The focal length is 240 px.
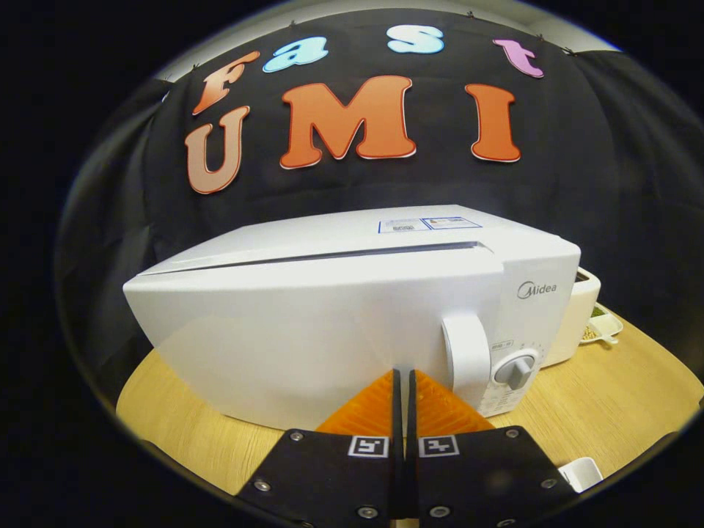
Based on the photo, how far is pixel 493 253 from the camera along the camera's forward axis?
0.12m

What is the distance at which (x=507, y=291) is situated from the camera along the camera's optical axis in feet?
0.40

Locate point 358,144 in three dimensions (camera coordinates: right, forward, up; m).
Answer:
(0.000, 0.541, 0.346)

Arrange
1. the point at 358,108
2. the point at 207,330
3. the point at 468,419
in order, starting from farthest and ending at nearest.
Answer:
the point at 358,108
the point at 207,330
the point at 468,419

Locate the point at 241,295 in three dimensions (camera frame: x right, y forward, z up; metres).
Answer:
(-0.069, 0.136, -0.021)

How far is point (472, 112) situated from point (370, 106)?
273 millimetres

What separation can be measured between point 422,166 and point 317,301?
1.799 feet

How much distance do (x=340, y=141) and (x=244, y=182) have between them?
30.2 centimetres

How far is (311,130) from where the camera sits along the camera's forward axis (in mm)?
535

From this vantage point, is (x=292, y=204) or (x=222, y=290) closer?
(x=222, y=290)

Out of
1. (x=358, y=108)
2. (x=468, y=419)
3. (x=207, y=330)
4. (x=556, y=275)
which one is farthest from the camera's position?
(x=358, y=108)

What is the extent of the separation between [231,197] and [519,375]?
2.568 ft

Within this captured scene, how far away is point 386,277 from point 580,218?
80.1 centimetres

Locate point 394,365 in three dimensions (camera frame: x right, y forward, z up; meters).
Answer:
(0.025, 0.141, -0.075)

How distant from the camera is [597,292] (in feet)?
0.60

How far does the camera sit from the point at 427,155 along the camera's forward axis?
1.741 ft

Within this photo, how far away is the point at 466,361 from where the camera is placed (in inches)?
4.11

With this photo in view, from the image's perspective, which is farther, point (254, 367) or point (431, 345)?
point (254, 367)

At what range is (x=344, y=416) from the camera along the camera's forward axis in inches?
3.49

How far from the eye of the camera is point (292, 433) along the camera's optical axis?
69mm

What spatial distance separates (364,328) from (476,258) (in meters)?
0.08

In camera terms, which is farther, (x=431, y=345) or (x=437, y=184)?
(x=437, y=184)

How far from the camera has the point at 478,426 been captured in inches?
2.63
